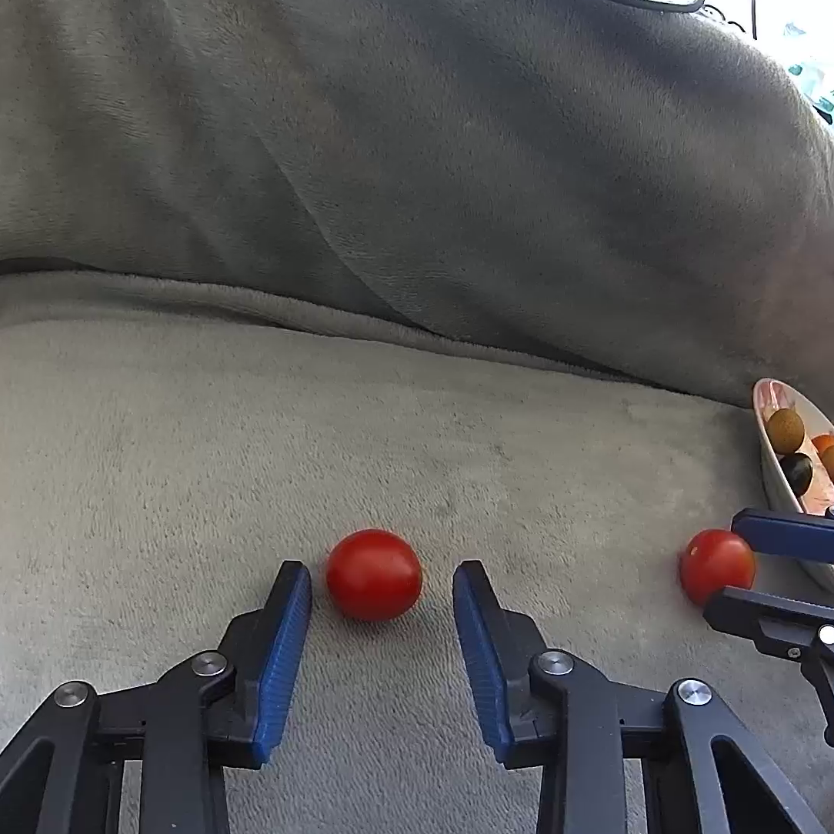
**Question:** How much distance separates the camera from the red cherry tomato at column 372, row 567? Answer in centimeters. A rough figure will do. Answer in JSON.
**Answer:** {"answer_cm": 12}

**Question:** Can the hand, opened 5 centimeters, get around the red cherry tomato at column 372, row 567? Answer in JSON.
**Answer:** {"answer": true}

